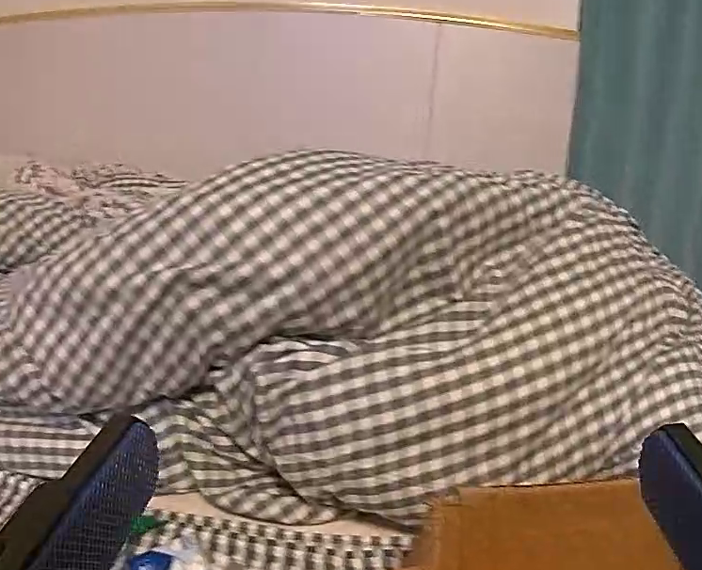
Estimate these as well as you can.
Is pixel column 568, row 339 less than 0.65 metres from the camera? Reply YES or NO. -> YES.
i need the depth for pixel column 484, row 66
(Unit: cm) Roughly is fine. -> 122
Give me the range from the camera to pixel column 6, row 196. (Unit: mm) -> 686
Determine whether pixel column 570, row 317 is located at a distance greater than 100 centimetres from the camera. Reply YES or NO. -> NO.
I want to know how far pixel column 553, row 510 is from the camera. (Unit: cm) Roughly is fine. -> 38
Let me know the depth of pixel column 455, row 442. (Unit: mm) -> 486
